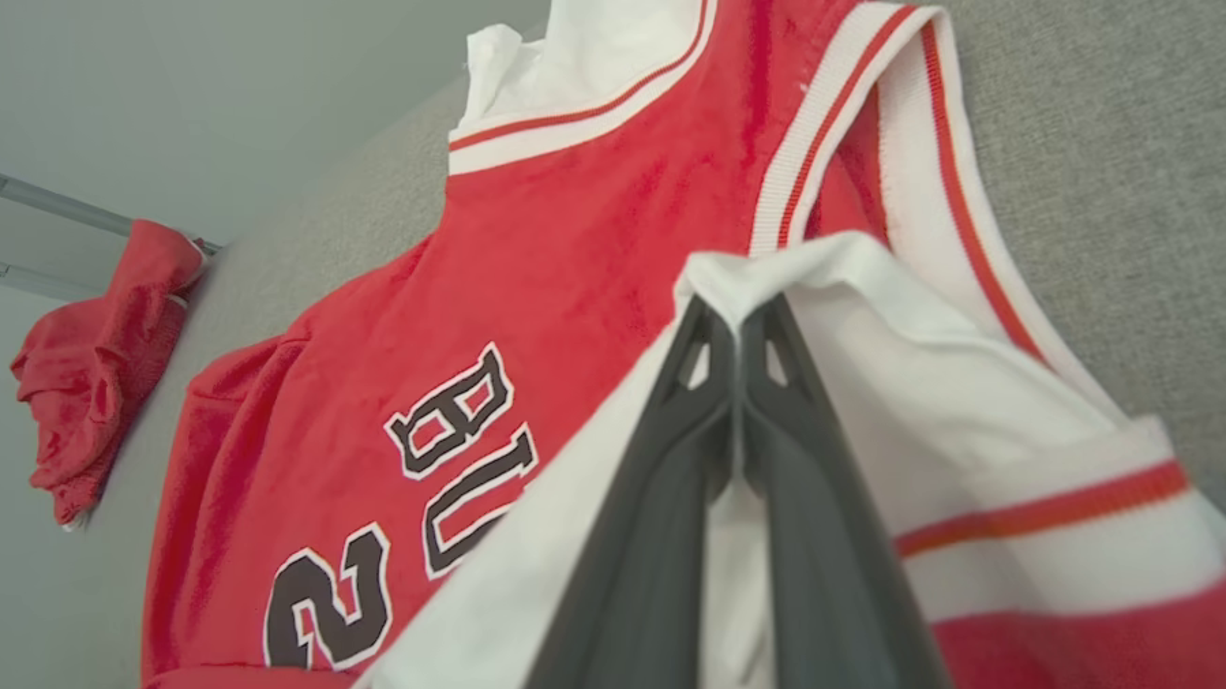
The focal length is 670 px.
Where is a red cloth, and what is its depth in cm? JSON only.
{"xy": [97, 345], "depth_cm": 43.3}
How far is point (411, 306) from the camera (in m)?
0.24
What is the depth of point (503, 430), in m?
0.20
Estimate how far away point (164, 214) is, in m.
1.00
